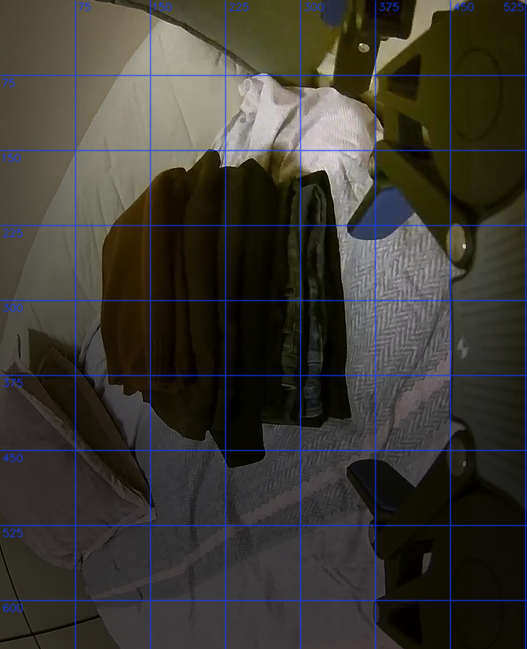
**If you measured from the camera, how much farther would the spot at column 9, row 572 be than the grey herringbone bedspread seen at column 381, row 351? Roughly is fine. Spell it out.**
Sixty-seven centimetres

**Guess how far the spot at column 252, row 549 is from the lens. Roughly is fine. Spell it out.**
Fifty-two centimetres

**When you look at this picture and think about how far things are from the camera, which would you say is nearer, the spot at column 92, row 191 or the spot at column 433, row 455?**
The spot at column 433, row 455

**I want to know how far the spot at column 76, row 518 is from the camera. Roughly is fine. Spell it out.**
Seventy centimetres

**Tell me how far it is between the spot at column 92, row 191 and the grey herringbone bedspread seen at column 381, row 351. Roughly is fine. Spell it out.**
Fifty-nine centimetres

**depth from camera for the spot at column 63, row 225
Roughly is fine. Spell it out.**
Sixty-six centimetres

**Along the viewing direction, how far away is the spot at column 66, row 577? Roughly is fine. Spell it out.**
One hundred twenty-seven centimetres

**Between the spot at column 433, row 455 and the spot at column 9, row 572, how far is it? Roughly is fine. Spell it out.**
One hundred eighty-three centimetres

